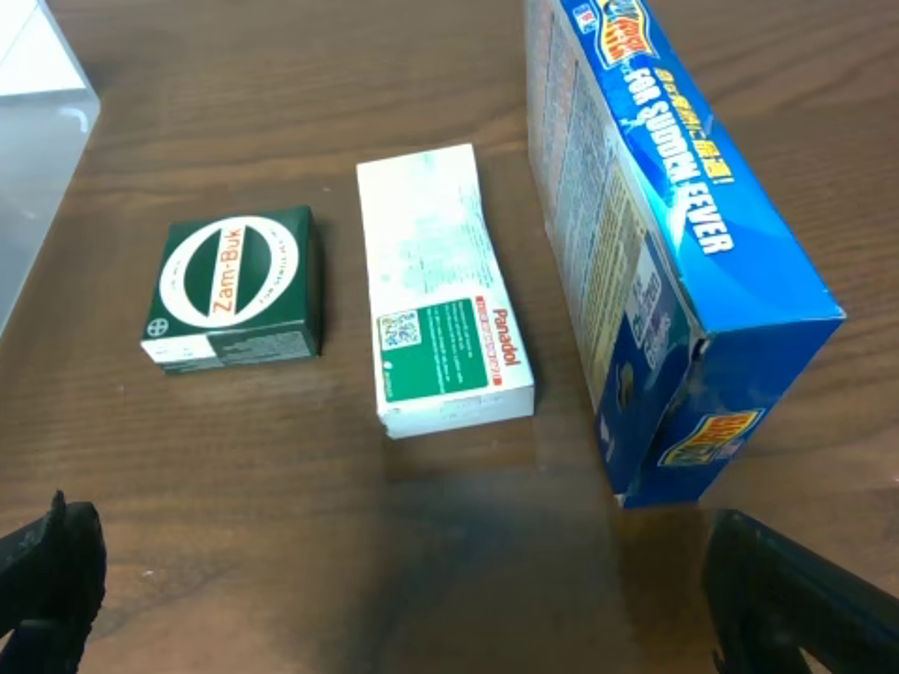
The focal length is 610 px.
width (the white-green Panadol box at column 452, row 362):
47mm
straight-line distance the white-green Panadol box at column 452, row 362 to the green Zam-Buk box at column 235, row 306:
85mm
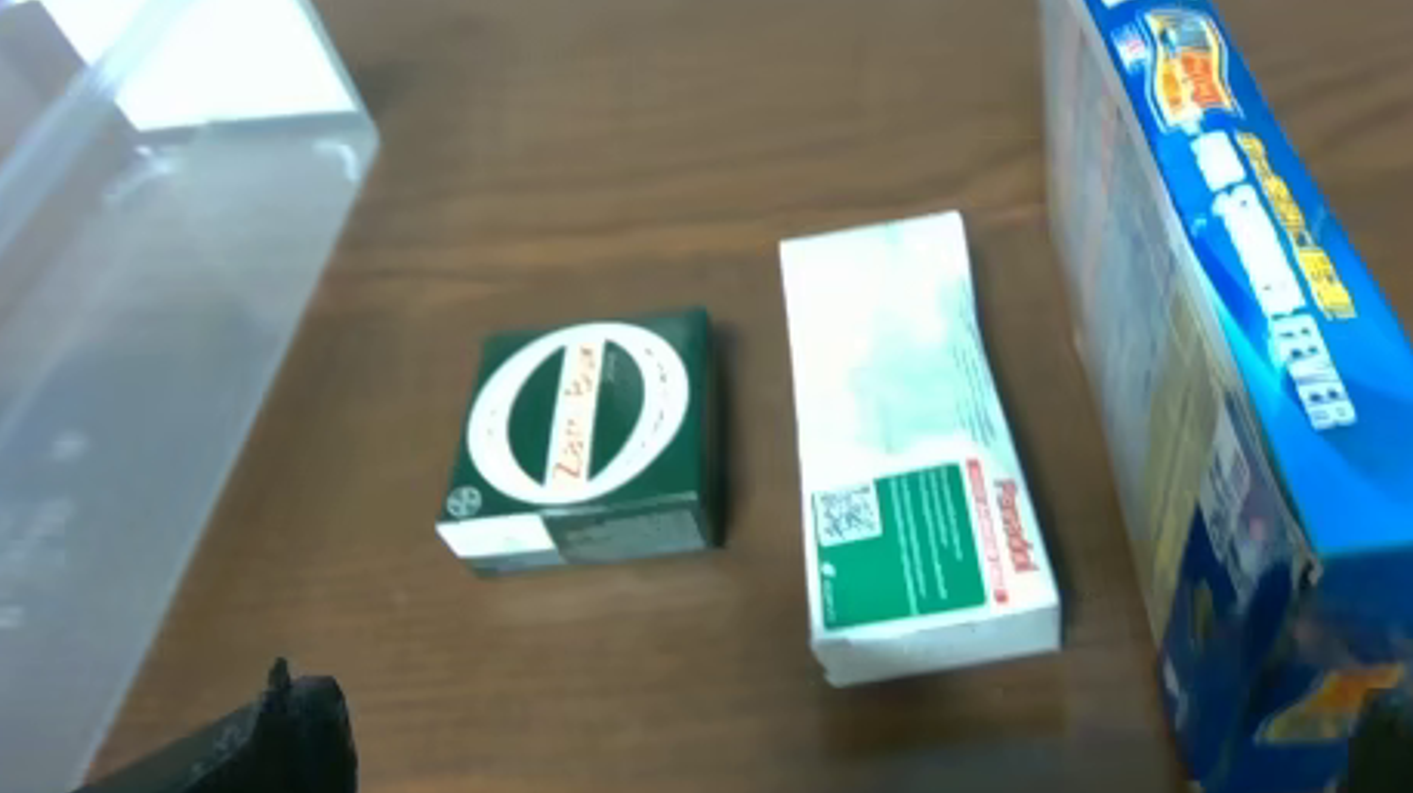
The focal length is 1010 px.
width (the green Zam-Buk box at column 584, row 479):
63mm
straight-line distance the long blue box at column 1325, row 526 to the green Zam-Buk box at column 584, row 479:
165mm
